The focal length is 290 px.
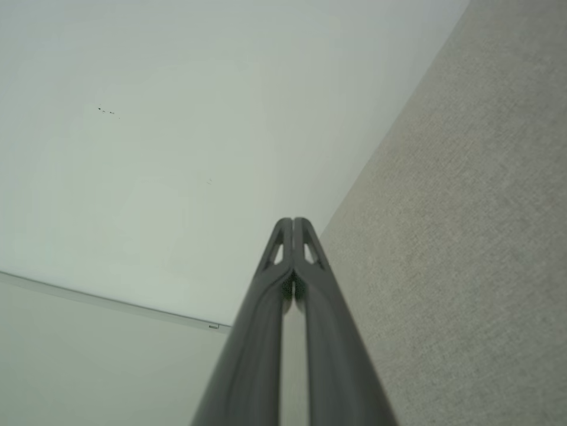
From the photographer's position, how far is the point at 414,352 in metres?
0.219

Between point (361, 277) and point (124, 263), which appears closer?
point (361, 277)

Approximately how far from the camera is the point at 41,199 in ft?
2.626

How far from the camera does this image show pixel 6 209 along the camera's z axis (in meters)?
0.834

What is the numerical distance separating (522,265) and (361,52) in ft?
1.612

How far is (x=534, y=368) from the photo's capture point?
14.2 centimetres

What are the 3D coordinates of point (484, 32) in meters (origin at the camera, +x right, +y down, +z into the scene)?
(0.189, -0.171, 0.259)

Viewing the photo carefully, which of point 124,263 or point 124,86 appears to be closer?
point 124,86

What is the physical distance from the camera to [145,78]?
0.590m

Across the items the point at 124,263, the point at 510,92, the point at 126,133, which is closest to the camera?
the point at 510,92

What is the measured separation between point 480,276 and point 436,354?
0.212ft

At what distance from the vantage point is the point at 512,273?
0.165m

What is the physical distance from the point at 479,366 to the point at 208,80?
2.005ft

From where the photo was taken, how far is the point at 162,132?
656mm

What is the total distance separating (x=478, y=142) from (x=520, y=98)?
40 mm

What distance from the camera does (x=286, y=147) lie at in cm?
65.3

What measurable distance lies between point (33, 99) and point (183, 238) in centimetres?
47.7

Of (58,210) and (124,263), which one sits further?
(124,263)

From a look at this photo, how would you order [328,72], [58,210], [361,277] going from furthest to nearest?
[58,210]
[328,72]
[361,277]

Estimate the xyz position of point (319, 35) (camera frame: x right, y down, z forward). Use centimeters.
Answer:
(6.5, -32.3, 51.7)

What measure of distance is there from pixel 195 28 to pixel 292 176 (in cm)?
35.7

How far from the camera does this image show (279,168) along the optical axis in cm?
68.6

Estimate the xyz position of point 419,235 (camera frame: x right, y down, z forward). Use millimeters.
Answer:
(121, 19, 254)
